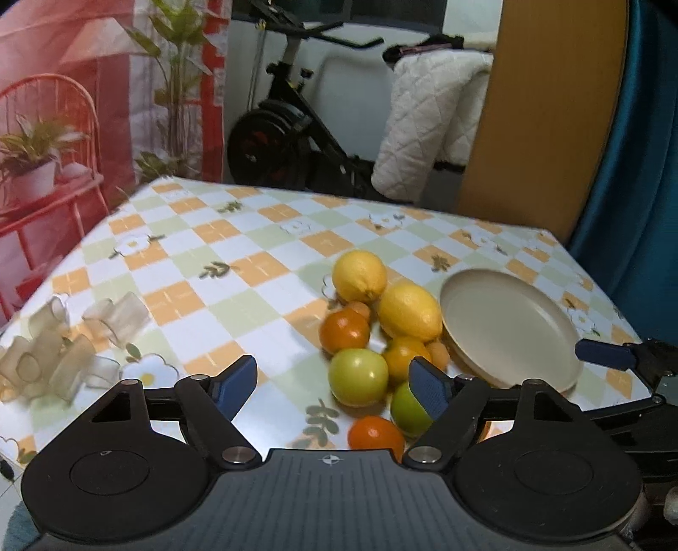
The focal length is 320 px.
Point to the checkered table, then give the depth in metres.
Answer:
(237, 271), 0.357 metres

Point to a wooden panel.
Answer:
(547,115)

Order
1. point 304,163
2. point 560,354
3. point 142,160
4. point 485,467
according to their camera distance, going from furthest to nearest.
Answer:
point 304,163 → point 142,160 → point 560,354 → point 485,467

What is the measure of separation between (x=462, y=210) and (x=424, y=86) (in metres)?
0.37

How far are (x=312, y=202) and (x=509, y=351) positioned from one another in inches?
15.20

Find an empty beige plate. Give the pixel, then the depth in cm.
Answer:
(509, 326), 33.0 cm

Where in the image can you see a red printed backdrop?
(64, 106)

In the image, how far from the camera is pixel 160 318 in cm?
28.4

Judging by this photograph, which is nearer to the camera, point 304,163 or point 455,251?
point 455,251

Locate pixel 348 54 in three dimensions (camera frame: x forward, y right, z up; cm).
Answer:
(114.7, 7.3, 104.2)

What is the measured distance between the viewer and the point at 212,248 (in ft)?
1.27

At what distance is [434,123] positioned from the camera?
75.3cm

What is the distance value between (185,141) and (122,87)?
0.32m

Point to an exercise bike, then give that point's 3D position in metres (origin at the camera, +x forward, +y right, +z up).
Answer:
(293, 140), at (1.163, -0.154, 0.582)

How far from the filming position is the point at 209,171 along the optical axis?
106.4 cm

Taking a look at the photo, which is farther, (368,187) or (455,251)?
(368,187)

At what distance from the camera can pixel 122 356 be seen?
0.788ft

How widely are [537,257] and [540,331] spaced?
0.24 meters

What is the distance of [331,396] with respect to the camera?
248 millimetres

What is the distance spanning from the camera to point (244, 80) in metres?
1.31

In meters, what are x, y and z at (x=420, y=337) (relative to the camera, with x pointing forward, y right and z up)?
(0.274, 0.080, -0.045)

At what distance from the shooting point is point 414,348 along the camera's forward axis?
0.821 ft

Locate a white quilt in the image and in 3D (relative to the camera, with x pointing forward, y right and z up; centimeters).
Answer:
[428, 132], at (77.0, 26.6, 42.6)
